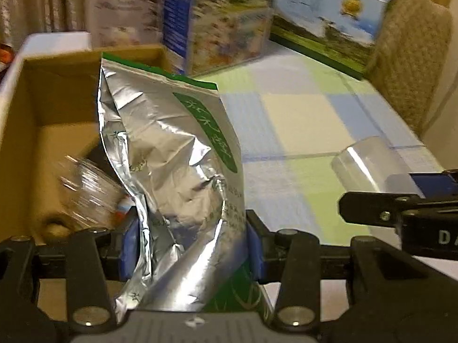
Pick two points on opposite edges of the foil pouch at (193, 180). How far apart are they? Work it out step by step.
Actual size ≈ 4.9 cm
Endpoints: (126, 188), (243, 175)
Size in the image = √((243 − 126)² + (188 − 175)²) = 118 px
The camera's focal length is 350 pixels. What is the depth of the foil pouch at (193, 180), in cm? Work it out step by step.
Depth = focal length × actual size / size in the image = 350 × 4.9 / 118 = 14.5 cm
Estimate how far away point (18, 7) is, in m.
1.51
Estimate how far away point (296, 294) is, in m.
0.07
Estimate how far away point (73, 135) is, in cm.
52.3
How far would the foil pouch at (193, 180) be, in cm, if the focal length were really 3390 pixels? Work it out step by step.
Depth = focal length × actual size / size in the image = 3390 × 4.9 / 118 = 140.8 cm
